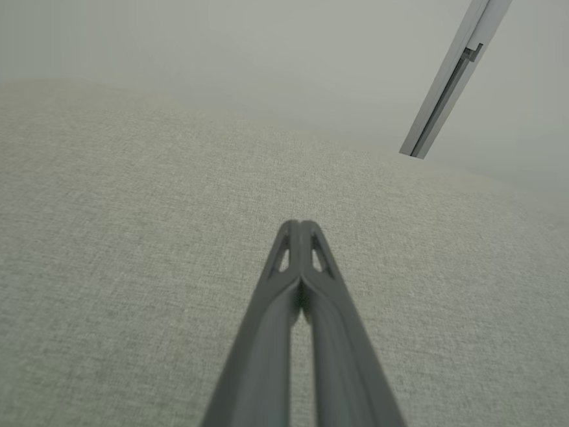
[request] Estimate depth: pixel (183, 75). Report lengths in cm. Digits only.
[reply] 69.5
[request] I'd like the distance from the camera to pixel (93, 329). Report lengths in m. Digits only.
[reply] 0.161
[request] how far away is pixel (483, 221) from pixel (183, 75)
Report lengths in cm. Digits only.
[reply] 64.8
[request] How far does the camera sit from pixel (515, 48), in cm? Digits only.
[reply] 57.8
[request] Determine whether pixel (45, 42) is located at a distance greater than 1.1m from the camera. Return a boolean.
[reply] False
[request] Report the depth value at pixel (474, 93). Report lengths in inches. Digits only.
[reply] 25.2
